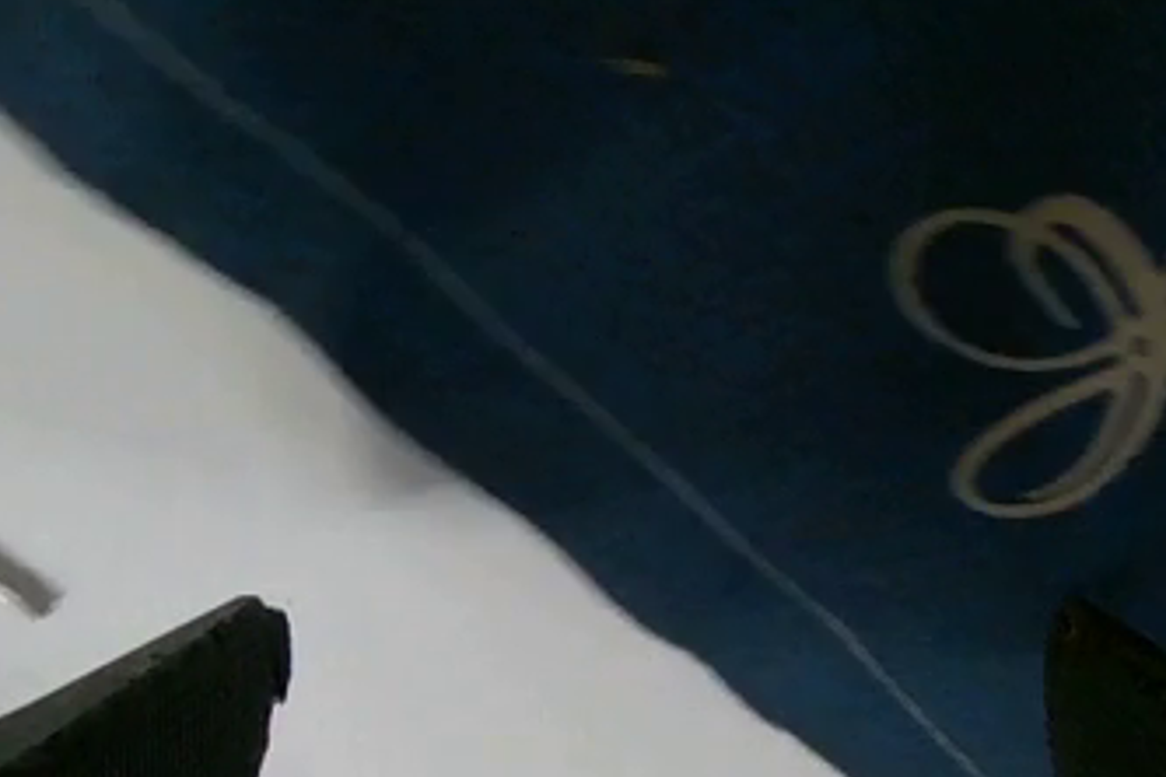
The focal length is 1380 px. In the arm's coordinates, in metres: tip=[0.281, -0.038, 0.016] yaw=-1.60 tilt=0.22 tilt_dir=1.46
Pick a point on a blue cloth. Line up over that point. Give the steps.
Blue cloth: pixel (1164, 120)
Spot straight below the gripper: (673, 552)
Error right in the picture ≈ 0.038 m
Error up in the picture ≈ 0.066 m
Picture right, in the arm's axes = (cos(yaw), sin(yaw)) = (cos(-1.60), sin(-1.60)) = (-0.029, -1.000)
Picture up, in the arm's axes = (-sin(yaw), cos(yaw)) = (1.000, -0.029)
Move = error right × picture right + error up × picture up = 0.038 × (-0.029, -1.000) + 0.066 × (1.000, -0.029) = (0.065, -0.040) m
New position = tip + move = (0.281, -0.038) + (0.065, -0.040) = (0.346, -0.078) m
Distance to move = √(0.065² + (-0.040)²) = 0.076 m
Lined up already (within 0.02 m)? 0.076 ≥ 0.02, so no
